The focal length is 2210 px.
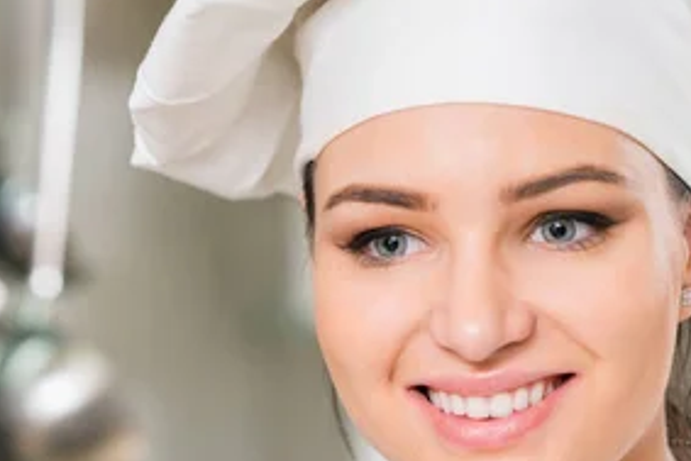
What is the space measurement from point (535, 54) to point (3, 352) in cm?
93

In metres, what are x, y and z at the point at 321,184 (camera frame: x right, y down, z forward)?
(-0.01, -0.02, 1.17)

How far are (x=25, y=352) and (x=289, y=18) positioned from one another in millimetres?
788

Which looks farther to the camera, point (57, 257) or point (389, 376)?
point (57, 257)

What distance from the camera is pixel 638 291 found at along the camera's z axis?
42.7 inches

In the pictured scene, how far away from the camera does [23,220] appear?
6.67 ft

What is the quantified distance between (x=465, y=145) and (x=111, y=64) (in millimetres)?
2617

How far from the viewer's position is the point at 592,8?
3.72 ft

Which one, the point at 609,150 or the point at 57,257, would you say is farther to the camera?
the point at 57,257

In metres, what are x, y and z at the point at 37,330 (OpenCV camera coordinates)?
(-0.27, 0.09, 1.94)

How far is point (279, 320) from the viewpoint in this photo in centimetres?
390

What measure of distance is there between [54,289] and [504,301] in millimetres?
863

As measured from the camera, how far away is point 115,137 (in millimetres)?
3713

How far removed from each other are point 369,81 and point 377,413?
17 cm

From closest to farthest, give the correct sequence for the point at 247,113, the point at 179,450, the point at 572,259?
the point at 572,259
the point at 247,113
the point at 179,450

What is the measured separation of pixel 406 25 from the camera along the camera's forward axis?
1.15m

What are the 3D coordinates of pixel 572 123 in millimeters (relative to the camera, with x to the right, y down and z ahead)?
(114, -54, 1107)

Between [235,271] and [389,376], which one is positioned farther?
[235,271]

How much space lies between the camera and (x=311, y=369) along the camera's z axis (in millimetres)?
3922

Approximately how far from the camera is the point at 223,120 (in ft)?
4.12

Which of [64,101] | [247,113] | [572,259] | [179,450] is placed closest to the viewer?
[572,259]

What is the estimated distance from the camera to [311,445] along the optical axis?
3918 millimetres

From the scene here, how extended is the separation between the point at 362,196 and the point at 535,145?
9cm
